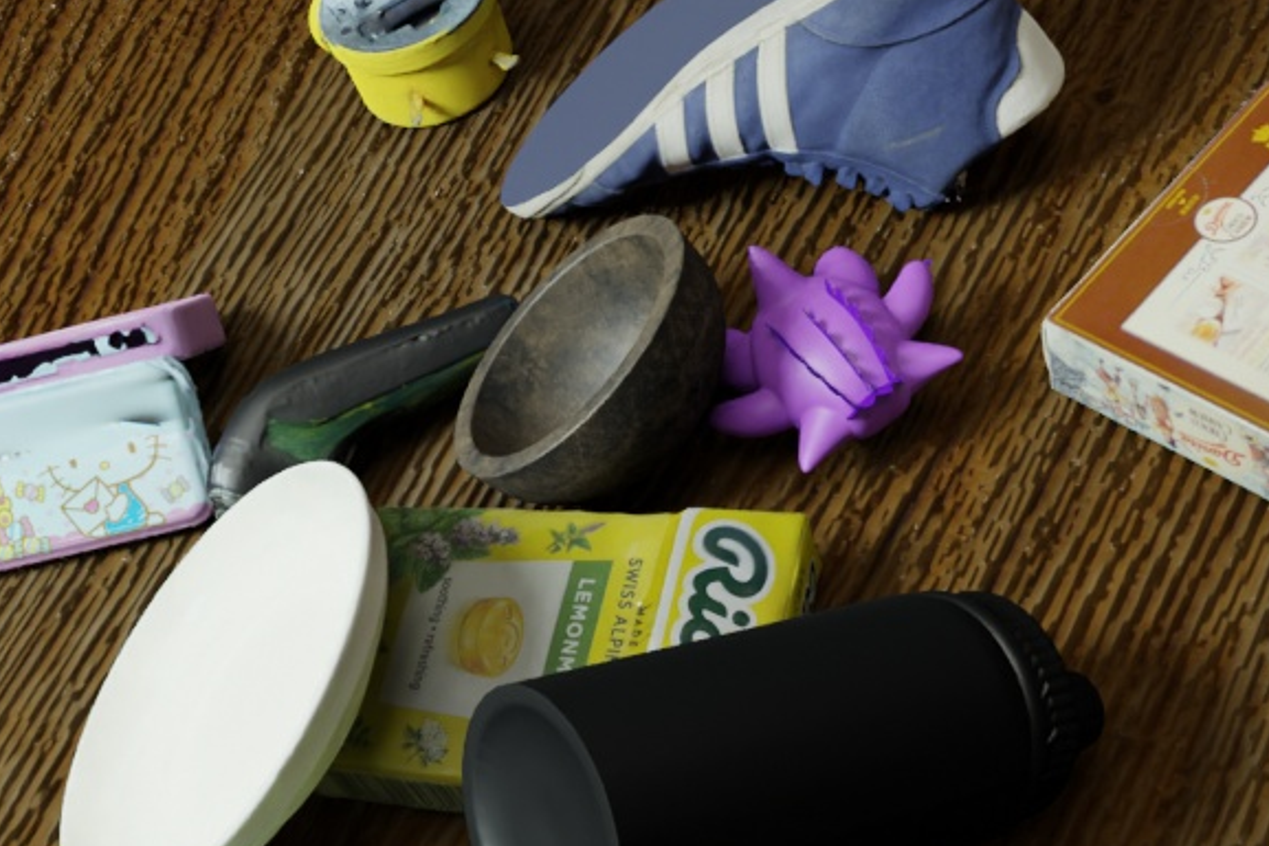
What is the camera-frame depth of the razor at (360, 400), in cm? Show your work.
Opposite edges: (213, 450), (510, 315)
Physical size across the line of sight ≈ 13.3 cm
Size in the image = √((510 − 213)² + (450 − 315)²) = 326 px
Focal length ≈ 2020 px
Depth = focal length × physical size ÷ size in the image = 2020 × 13.3 ÷ 326 = 82.4 cm
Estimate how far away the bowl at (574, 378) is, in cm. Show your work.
Opposite edges: (476, 479), (704, 260)
Physical size across the line of sight ≈ 12.1 cm
Size in the image = √((704 − 476)² + (479 − 260)²) = 316 px
Depth = focal length × physical size ÷ size in the image = 2020 × 12.1 ÷ 316 = 77.3 cm
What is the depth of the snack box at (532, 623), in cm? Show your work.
Opposite edges: (384, 611), (803, 607)
Physical size across the line of sight ≈ 15.2 cm
Size in the image = √((803 − 384)² + (611 − 607)²) = 419 px
Depth = focal length × physical size ÷ size in the image = 2020 × 15.2 ÷ 419 = 73.3 cm
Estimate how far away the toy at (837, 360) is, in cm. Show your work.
Opposite edges: (724, 358), (962, 358)
Physical size across the line of sight ≈ 9.0 cm
Size in the image = 962 − 724 = 238 px
Depth = focal length × physical size ÷ size in the image = 2020 × 9.0 ÷ 238 = 76.4 cm
